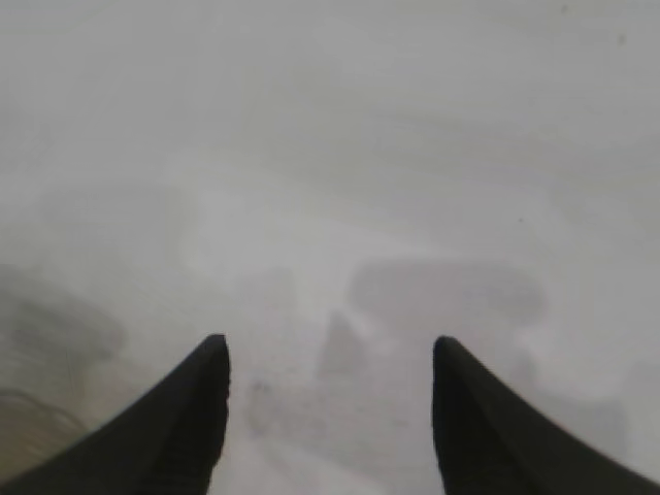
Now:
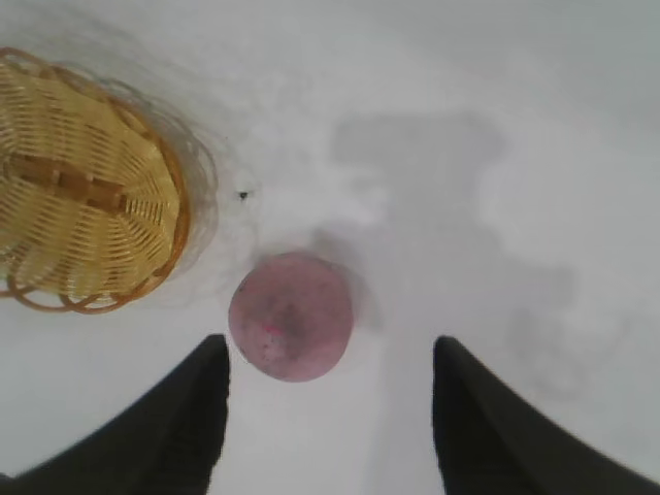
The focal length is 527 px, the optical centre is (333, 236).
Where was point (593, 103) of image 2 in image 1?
[596, 369]
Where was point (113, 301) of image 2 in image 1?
out of view
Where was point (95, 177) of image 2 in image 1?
out of view
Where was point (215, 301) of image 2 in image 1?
out of view
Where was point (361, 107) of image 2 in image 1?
[337, 402]
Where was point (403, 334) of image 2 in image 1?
out of view
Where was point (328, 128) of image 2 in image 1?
[303, 430]
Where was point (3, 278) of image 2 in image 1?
out of view
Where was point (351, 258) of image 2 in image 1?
out of view
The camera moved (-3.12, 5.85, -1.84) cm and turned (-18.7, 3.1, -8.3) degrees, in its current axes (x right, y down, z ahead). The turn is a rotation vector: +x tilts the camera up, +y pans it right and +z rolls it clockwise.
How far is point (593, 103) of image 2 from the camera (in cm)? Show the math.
In image 1: (596, 369)
Lens distortion: small
Without the rotation = (596, 369) rotated by (18.7, -3.1, 8.3) degrees = (544, 226)
Disparity in y = 226 - 103 = 123 px
Pixels from centre = 226 - 236 = -10 px
Depth = (focal length × move down - pixels from centre × move ahead) / disparity = (527 × 5.85 - (-10) × (-1.84)) / 123 = (3082.95 - 18.4) / 123 = 3064.55 / 123 = 24.9 cm
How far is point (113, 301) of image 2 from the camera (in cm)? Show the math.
In image 1: out of view, so can't triangulate
Depth by eye ≈ 26.8 cm
